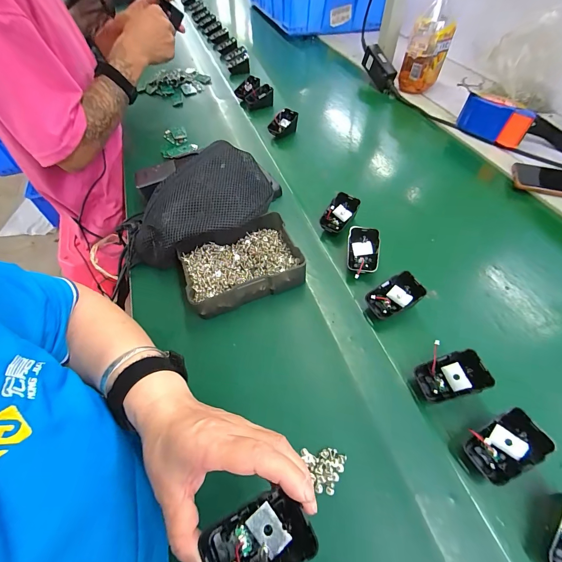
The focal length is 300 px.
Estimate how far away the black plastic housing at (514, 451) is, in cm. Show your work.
Edges: (472, 467), (538, 427)
Physical size ≈ 7.4 cm
Size in the image = √((538 − 472)² + (467 − 427)²) = 77 px
Depth = focal length × physical size ÷ size in the image = 300 × 7.4 ÷ 77 = 28.8 cm
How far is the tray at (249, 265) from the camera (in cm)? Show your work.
Edges: (185, 294), (302, 253)
Physical size ≈ 18.0 cm
Size in the image = √((302 − 185)² + (294 − 253)²) = 124 px
Depth = focal length × physical size ÷ size in the image = 300 × 18.0 ÷ 124 = 43.5 cm
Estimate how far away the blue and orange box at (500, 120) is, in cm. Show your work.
Edges: (460, 112), (527, 132)
Physical size ≈ 14.3 cm
Size in the image = √((527 − 460)² + (132 − 112)²) = 70 px
Depth = focal length × physical size ÷ size in the image = 300 × 14.3 ÷ 70 = 61.3 cm
